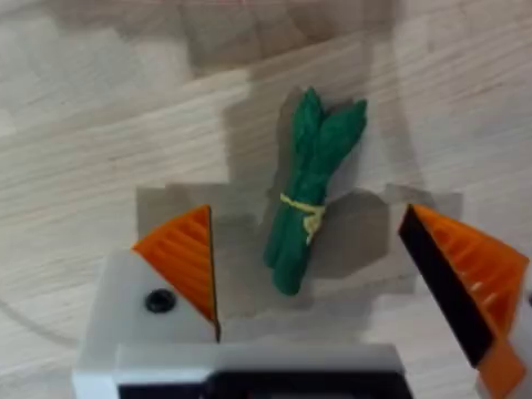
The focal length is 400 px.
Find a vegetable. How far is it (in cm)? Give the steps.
Pixel: (313, 188)
Opposite edges: (270, 267), (333, 112)
Span in pixels = √((333 - 270)² + (267 - 112)²) = 167 px
Actual span ≈ 8.5 cm
Distance = focal length × actual span / span in pixels = 400 × 8.5 / 167 = 20.4 cm
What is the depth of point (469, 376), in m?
0.263
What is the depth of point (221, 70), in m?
0.198
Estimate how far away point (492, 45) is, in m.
0.197
